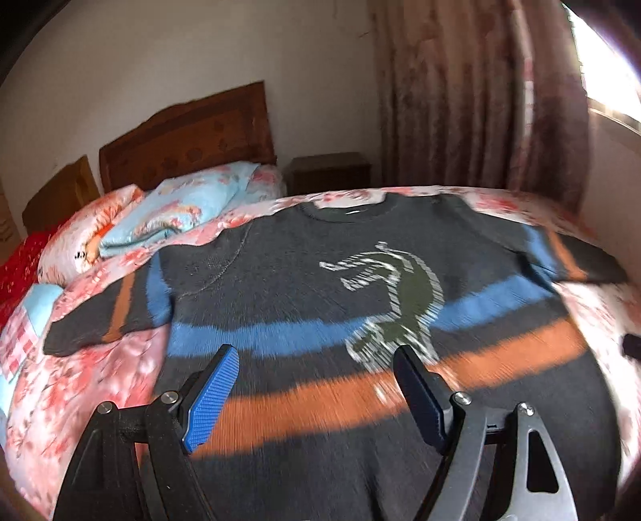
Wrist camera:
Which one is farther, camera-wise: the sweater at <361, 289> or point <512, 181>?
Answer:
point <512, 181>
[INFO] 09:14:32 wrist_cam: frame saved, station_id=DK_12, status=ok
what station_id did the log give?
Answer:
DK_12
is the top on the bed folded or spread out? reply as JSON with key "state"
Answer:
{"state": "spread out"}
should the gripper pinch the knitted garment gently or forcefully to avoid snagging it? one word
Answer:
Gently
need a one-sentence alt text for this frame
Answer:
A robot gripper's view of a bed with a dark striped garment laid out on a floral cover.
